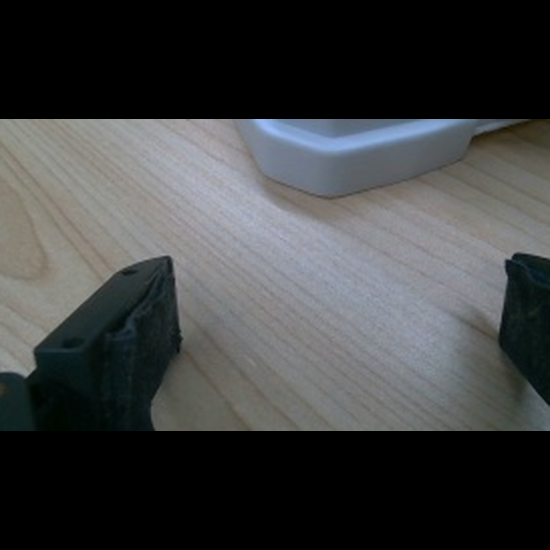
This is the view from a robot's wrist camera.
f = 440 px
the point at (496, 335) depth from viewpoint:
0.101 metres
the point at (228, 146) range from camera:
0.131 metres
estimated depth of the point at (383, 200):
0.119 metres
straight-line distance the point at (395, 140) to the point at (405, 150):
0.005 metres
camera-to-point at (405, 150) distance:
0.110 metres
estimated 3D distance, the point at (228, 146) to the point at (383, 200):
0.049 metres
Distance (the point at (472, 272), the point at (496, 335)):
0.017 metres
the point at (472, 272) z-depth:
0.108 metres
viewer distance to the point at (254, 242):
0.116 metres
